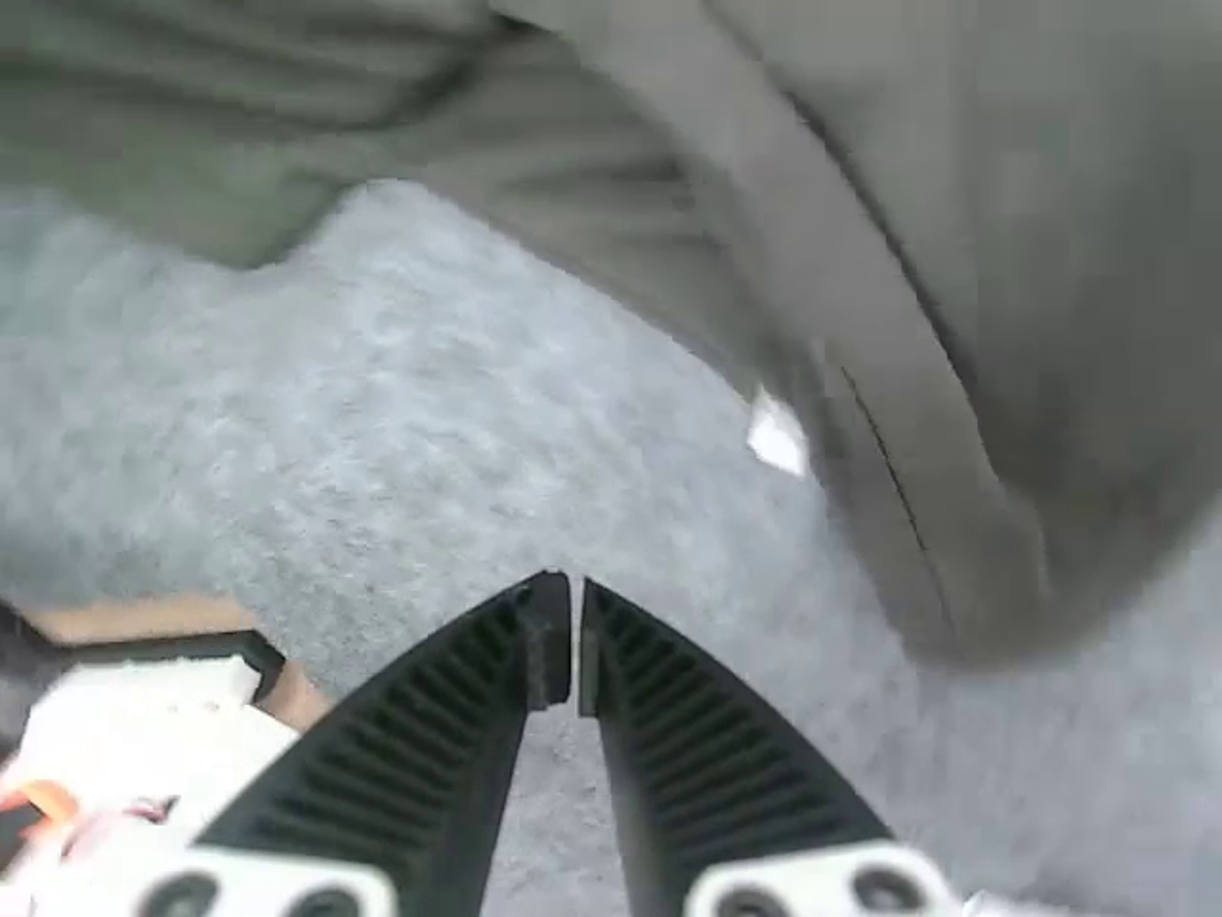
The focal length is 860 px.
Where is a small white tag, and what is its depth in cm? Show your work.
Position in the image: (774, 436)
Opposite edges: (751, 411), (811, 470)
Size in the image = √((811 − 751)² + (470 − 411)²) = 84 px
True size ≈ 2.3 cm
Depth = focal length × true size ÷ size in the image = 860 × 2.3 ÷ 84 = 23.5 cm
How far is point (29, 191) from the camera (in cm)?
19.6
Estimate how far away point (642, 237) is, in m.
0.203
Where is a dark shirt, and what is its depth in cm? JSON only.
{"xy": [993, 230], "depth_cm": 20.3}
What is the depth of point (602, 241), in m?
0.203
